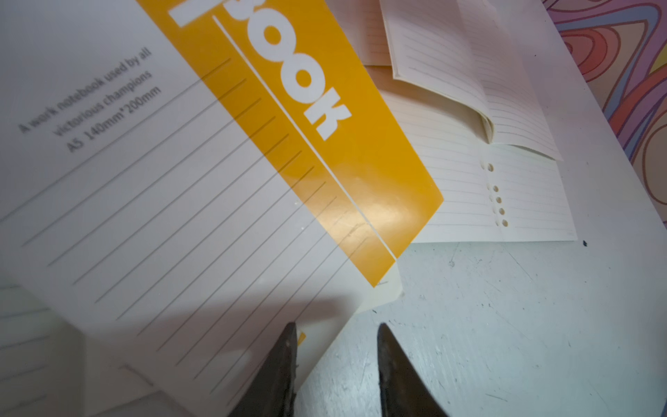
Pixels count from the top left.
Question: Which way should you move, and how far in each direction, so you point directly at the page at (517, 116), in meters?
Answer: 0.213 m right, then 0.052 m up

Question: How far from the tips of my gripper is the notebook at (455, 87), in meters?
Answer: ~0.185 m

Question: What is the remaining forward travel for the fingers to reach the page at (517, 116), in meters?
Answer: ~0.224 m

